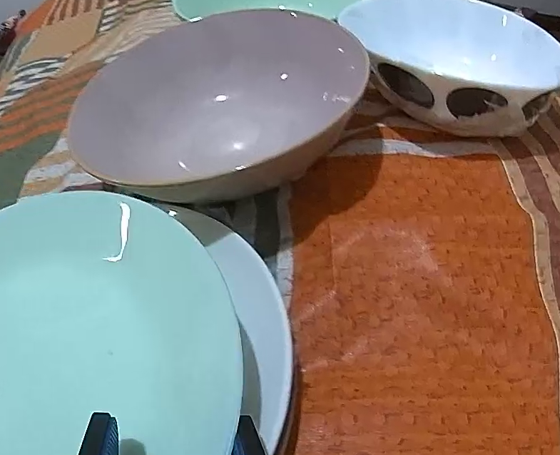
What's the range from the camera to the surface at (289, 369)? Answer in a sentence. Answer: From the viewpoint of this photo, the surface at (289, 369) is 0.13 m away.
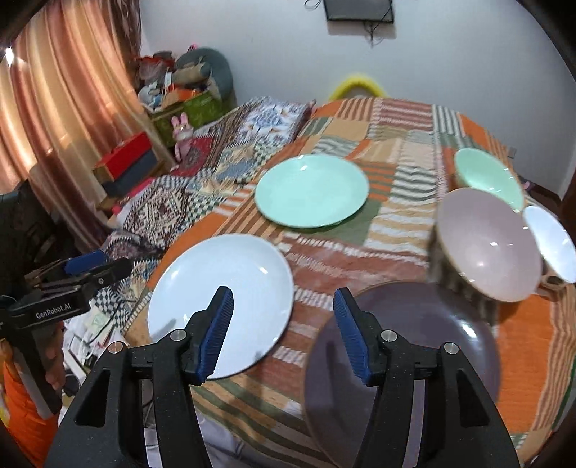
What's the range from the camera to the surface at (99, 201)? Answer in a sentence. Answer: From the viewpoint of this photo, the surface at (99, 201) is 1.08 m away.
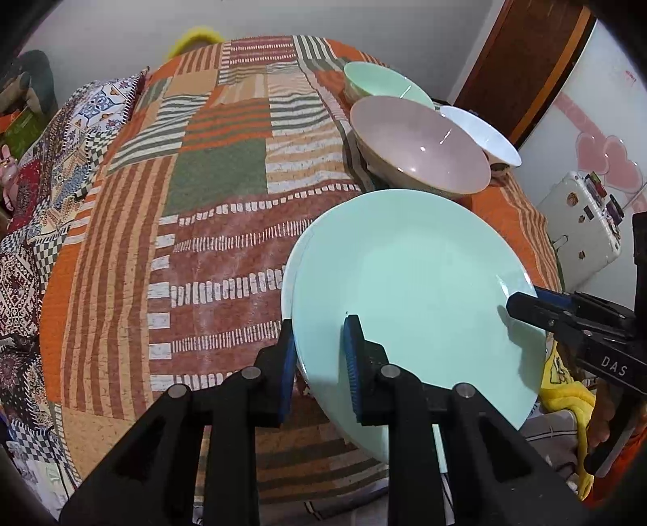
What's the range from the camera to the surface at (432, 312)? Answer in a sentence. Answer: From the viewpoint of this photo, the surface at (432, 312) is 0.15 m away.
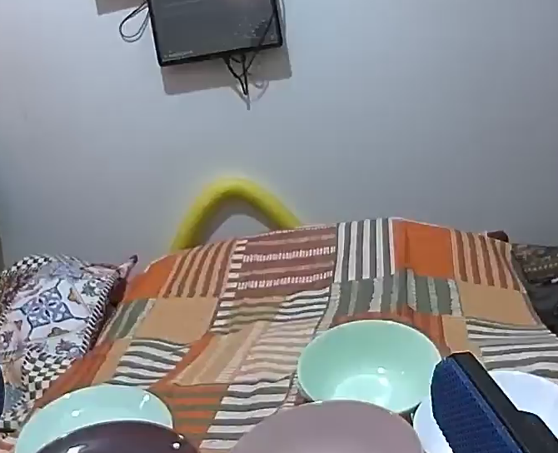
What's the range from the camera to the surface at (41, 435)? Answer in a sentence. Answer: From the viewpoint of this photo, the surface at (41, 435) is 0.51 m away.
